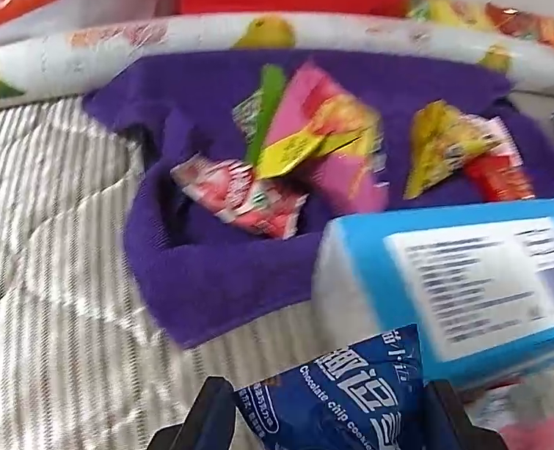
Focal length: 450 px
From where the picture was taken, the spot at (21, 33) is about 301 millimetres away.
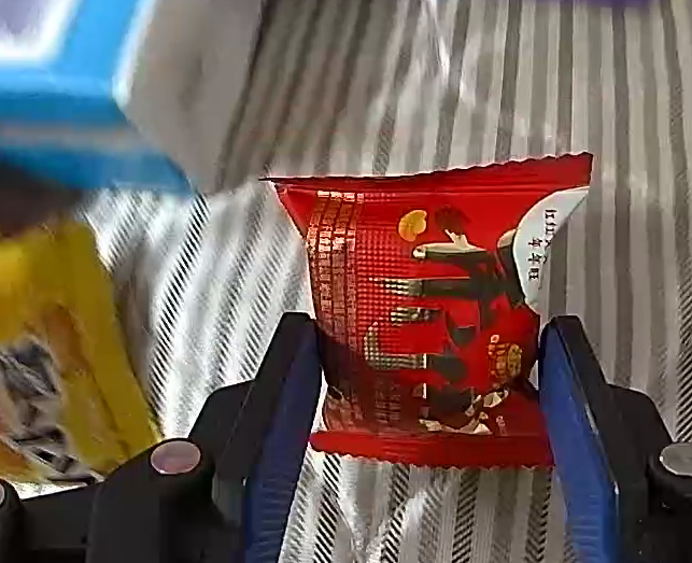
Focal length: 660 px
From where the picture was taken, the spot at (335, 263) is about 118 millimetres away.
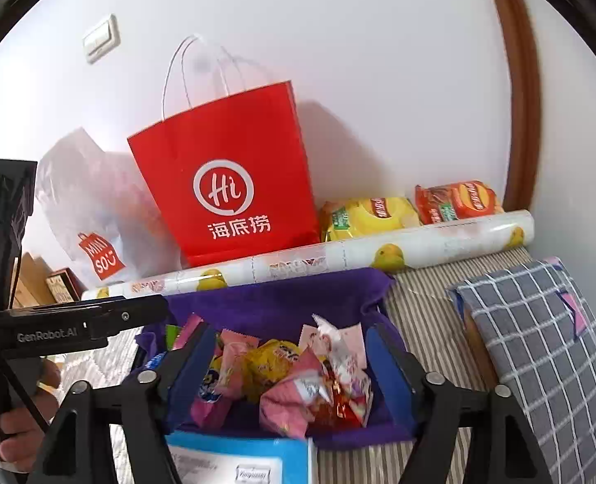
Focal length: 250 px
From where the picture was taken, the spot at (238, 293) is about 337 millimetres away.
